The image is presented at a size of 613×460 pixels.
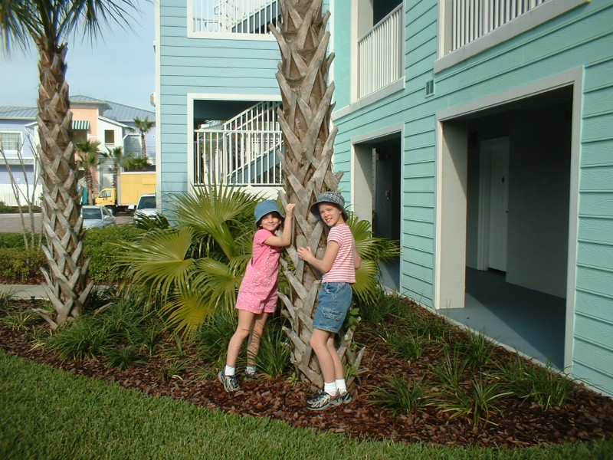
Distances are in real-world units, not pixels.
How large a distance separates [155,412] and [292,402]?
40.4 inches

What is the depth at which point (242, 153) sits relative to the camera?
1284 cm

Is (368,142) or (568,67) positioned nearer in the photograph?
(568,67)

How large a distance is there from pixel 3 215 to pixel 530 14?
40522 millimetres

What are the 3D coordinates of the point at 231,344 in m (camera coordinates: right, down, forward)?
(-0.62, 0.94, 4.76)

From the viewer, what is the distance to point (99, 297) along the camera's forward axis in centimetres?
750

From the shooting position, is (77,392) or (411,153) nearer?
(77,392)

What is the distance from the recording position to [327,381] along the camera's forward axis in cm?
433

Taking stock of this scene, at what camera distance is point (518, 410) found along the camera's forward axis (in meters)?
4.19

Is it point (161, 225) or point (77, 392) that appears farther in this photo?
point (161, 225)

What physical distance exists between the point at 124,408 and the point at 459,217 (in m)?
4.86

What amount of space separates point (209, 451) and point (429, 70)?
5.88 m

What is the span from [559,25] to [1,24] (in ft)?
17.1

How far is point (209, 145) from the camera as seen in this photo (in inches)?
518

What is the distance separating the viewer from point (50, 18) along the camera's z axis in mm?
6312

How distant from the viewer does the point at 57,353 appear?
19.2ft

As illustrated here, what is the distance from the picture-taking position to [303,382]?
4.72m

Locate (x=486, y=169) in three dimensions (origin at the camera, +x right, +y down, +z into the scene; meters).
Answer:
(3.40, -1.13, 10.94)

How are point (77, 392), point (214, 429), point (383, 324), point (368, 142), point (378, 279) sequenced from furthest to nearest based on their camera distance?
point (368, 142)
point (378, 279)
point (383, 324)
point (77, 392)
point (214, 429)

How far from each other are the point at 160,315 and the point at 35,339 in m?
1.37

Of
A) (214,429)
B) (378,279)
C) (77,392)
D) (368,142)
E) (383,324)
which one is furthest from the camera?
(368,142)

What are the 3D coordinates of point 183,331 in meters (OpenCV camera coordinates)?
(-1.31, 1.09, 6.20)

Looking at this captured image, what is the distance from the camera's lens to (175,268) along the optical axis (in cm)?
617
